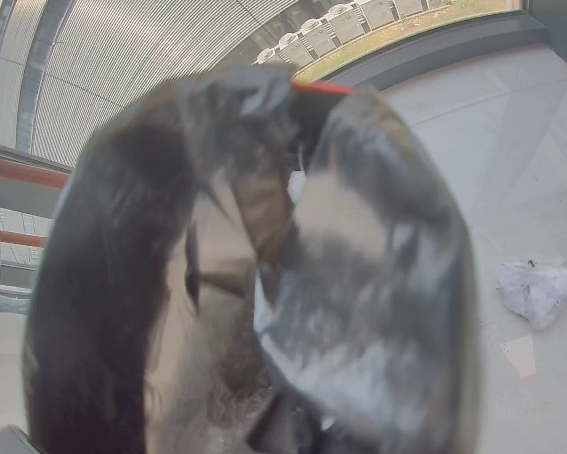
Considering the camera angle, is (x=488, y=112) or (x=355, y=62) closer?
(x=488, y=112)

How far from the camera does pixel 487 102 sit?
30.8cm

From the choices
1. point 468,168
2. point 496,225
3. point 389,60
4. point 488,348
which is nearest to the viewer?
point 488,348

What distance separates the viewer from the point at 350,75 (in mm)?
471

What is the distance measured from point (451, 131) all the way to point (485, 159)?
0.297 ft

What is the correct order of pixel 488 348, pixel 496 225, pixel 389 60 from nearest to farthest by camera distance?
pixel 488 348, pixel 496 225, pixel 389 60

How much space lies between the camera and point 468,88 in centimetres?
33.8

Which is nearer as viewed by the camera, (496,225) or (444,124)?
(496,225)

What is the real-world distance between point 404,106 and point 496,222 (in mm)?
323

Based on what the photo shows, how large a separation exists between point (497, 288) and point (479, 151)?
0.259 meters

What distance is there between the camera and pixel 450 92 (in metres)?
0.363

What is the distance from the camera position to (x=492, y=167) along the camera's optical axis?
0.945 ft

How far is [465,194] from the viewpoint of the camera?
1.023 feet

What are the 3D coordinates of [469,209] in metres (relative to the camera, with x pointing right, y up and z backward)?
(0.323, 0.041, -0.303)

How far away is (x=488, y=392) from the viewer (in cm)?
19.5

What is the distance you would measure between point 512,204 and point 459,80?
31.3 centimetres

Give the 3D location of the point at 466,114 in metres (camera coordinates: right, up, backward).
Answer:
(0.365, 0.249, -0.334)

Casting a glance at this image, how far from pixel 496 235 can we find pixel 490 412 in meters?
0.312

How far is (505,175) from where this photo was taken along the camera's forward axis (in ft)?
0.884

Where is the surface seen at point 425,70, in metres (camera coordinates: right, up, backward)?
(0.319, 0.385, -0.397)

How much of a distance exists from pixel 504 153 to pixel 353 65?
1.311 feet

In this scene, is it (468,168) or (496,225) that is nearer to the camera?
(496,225)

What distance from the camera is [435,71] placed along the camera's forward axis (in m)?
0.392
